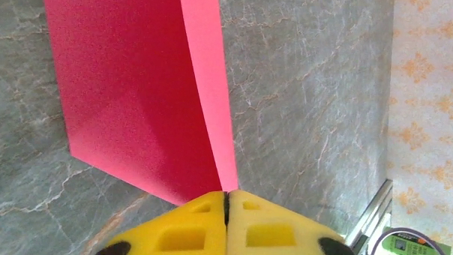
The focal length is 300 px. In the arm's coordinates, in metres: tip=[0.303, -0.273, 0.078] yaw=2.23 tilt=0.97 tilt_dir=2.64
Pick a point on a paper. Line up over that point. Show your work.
Paper: pixel (133, 10)
Spot straight below the gripper: (128, 169)
Offset right in the picture ~ 0.001 m
Offset up in the picture ~ 0.067 m
Picture right, in the arm's axes = (cos(yaw), sin(yaw)) = (cos(2.23), sin(2.23)) = (-0.612, 0.790)
Picture up, in the arm's axes = (-sin(yaw), cos(yaw)) = (-0.790, -0.612)
Move = offset right * picture right + offset up * picture up = 0.001 * (-0.612, 0.790) + 0.067 * (-0.790, -0.612) = (-0.054, -0.040) m
Target = tip + move = (0.303, -0.273) + (-0.054, -0.040) = (0.249, -0.313) m
Distance to move = sqrt((-0.054)**2 + (-0.040)**2) = 0.067 m
Lined up to begin with (within 0.02 m)? 0.067 >= 0.02, so no
